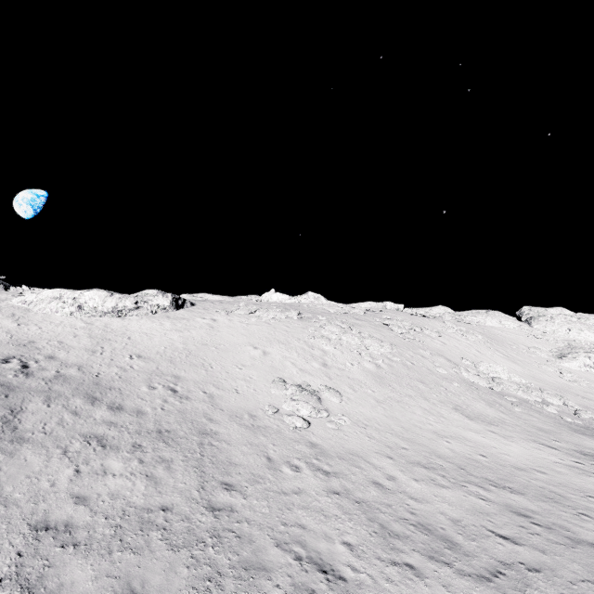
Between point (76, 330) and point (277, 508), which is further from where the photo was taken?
point (76, 330)

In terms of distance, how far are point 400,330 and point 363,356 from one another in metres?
10.8

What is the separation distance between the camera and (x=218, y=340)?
80.9 feet

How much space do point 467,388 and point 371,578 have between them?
64.7ft

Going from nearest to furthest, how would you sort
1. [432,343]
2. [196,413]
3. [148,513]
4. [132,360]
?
1. [148,513]
2. [196,413]
3. [132,360]
4. [432,343]

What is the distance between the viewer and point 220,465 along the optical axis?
10852 mm

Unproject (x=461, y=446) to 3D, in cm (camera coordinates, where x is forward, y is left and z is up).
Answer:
(1542, -855, -778)

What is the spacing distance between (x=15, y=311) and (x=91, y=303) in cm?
639

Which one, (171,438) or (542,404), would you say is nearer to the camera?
(171,438)

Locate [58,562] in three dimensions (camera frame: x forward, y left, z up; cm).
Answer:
(646, 518, -578)

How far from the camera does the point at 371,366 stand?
78.1 feet

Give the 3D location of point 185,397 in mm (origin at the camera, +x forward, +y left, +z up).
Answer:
(15383, 5793, -5216)

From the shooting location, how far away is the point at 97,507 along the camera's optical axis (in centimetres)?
811

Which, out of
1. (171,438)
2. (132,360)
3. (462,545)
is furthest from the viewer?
(132,360)

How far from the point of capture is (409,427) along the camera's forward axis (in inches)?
655

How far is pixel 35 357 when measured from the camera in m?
16.7

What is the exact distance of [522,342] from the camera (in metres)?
44.5

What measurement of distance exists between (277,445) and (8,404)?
10.9 metres

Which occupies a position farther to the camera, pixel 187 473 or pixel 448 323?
pixel 448 323

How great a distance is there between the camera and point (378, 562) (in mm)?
7805

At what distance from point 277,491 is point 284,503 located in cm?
56

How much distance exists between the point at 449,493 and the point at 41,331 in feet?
87.9

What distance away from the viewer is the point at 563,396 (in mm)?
27375
